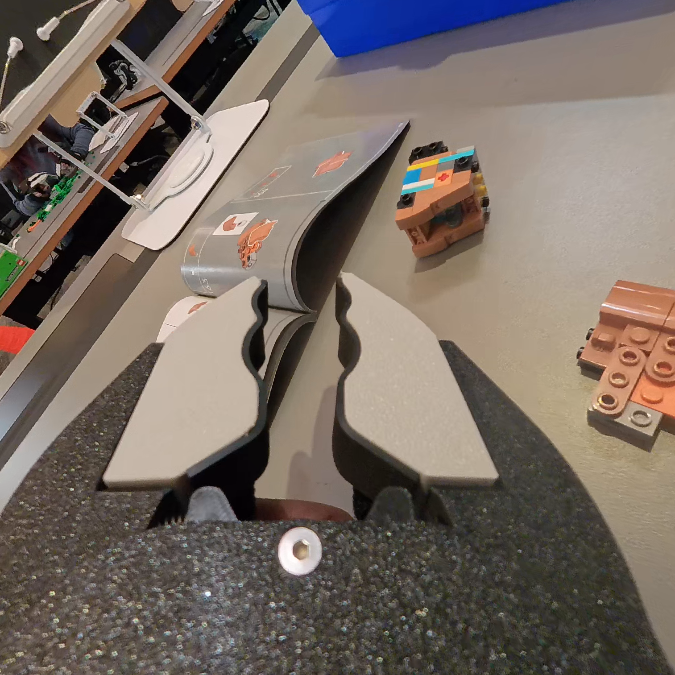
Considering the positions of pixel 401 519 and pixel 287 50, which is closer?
pixel 401 519

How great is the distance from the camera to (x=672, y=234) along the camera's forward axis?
14.6 cm

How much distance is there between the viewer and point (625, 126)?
0.173 meters

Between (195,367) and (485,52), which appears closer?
(195,367)

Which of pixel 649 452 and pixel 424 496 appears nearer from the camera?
pixel 424 496

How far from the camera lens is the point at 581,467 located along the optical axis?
0.131 m

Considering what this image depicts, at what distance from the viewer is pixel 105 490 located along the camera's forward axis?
0.060 meters

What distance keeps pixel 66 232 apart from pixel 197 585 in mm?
1665

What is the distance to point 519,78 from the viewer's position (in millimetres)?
219

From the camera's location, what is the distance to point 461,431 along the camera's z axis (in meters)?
0.075

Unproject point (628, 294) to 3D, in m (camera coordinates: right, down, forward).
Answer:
(0.096, -0.016, 0.131)

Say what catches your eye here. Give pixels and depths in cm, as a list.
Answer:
- grey table [570, 118]: 19.0 cm

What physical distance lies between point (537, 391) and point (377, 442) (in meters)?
0.100

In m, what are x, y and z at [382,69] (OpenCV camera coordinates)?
(0.038, -0.240, 0.306)

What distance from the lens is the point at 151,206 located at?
1.411ft

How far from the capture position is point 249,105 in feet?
1.377

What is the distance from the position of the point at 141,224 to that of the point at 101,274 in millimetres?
83

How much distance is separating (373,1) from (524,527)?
14.93 inches
